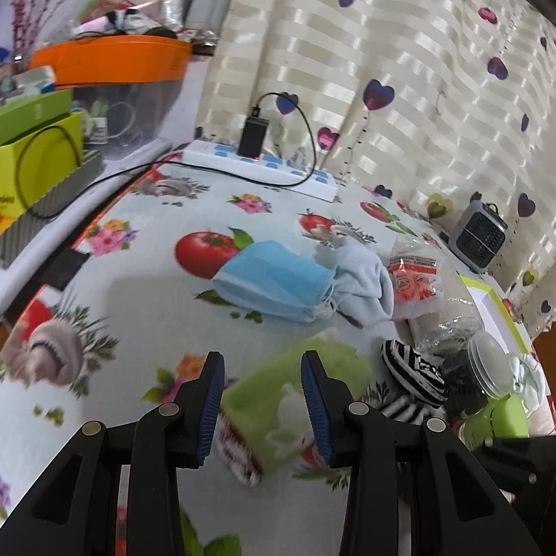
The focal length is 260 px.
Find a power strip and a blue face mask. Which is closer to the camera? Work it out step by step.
Power strip: at (269, 168), depth ~ 38.0 cm
Blue face mask: at (264, 279), depth ~ 20.5 cm
Comparison: 20.5 < 38.0
Closer: blue face mask
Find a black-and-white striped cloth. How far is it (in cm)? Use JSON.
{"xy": [419, 377], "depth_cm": 17.1}
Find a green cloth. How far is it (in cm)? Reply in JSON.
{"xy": [264, 408], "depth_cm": 12.8}
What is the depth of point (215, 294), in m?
0.215
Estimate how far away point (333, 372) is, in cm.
15.6
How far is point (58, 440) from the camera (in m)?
0.104
